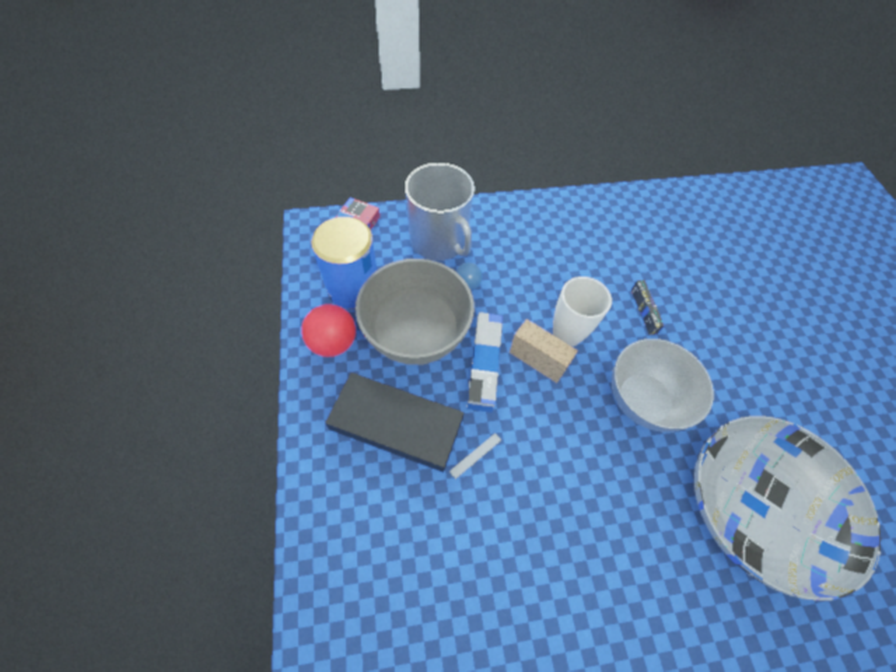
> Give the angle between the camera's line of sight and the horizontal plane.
roughly 60 deg
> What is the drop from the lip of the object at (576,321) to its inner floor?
roughly 9 centimetres
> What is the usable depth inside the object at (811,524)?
roughly 4 centimetres
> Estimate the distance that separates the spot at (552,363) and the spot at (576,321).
roughly 6 centimetres
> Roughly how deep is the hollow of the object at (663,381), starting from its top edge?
roughly 5 centimetres
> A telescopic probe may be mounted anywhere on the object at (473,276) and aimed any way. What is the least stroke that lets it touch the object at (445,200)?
roughly 1 centimetre
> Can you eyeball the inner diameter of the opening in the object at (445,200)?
roughly 9 centimetres
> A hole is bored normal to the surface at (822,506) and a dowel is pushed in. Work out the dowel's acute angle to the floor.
roughly 63 deg
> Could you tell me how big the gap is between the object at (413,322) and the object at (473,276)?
roughly 2 centimetres
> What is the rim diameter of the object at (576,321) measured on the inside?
roughly 6 centimetres
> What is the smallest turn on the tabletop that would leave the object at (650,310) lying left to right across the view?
roughly 82 deg
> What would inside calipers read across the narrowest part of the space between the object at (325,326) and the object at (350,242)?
roughly 2 centimetres
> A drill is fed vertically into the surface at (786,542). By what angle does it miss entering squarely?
roughly 0 deg
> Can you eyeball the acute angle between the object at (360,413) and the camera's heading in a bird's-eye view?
roughly 74 deg
